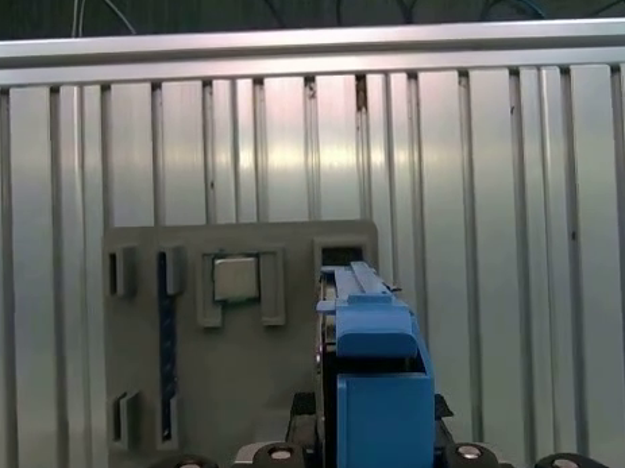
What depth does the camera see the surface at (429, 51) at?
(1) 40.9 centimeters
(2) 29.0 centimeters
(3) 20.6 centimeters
(1) 40.9 centimeters

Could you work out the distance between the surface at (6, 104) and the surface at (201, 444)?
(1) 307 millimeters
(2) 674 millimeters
(1) 307 millimeters

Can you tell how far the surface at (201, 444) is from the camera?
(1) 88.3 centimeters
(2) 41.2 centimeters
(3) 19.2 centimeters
(2) 41.2 centimeters

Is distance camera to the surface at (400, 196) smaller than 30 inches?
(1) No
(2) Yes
(2) Yes

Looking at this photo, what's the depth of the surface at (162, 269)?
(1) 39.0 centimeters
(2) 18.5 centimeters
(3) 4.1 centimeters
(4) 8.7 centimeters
(1) 39.0 centimeters

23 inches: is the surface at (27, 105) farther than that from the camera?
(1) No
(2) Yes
(1) No

